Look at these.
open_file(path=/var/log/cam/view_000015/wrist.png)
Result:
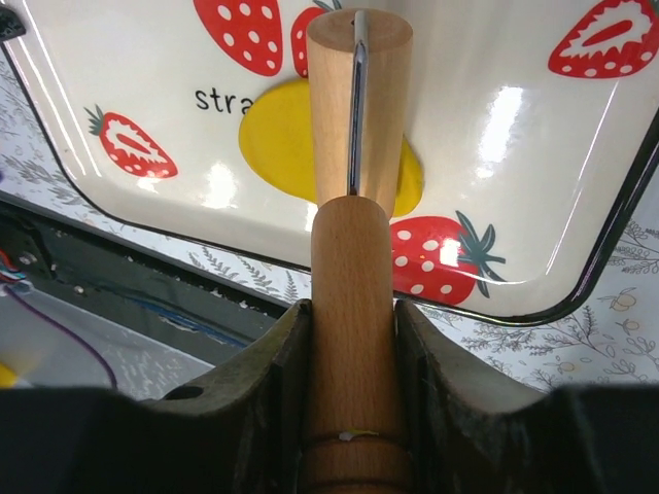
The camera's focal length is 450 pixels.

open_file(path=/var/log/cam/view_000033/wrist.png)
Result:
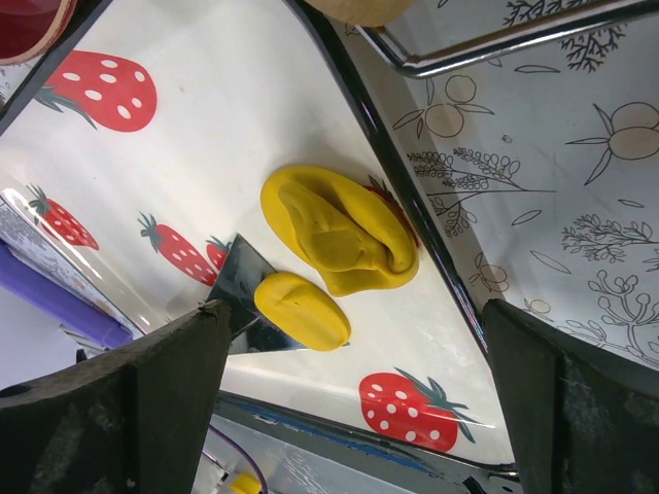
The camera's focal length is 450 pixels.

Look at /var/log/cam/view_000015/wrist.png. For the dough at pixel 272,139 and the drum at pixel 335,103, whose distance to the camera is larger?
dough
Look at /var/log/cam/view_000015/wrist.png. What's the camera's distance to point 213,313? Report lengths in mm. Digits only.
409
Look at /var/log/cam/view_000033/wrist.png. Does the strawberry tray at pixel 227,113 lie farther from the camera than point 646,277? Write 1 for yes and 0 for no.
1
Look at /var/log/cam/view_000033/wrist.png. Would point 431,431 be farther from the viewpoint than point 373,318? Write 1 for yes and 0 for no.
1
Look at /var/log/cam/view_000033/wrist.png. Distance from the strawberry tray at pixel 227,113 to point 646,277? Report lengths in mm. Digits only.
148
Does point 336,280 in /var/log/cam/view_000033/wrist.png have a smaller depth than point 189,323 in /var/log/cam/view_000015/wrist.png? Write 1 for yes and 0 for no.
1
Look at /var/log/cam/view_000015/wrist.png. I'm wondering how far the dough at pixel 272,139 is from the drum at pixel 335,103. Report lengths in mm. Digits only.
89
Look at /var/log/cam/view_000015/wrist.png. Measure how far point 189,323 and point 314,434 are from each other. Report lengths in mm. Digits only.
351
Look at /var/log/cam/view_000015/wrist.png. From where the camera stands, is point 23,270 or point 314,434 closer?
point 314,434
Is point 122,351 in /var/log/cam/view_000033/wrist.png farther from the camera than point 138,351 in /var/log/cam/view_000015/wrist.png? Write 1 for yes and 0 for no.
0
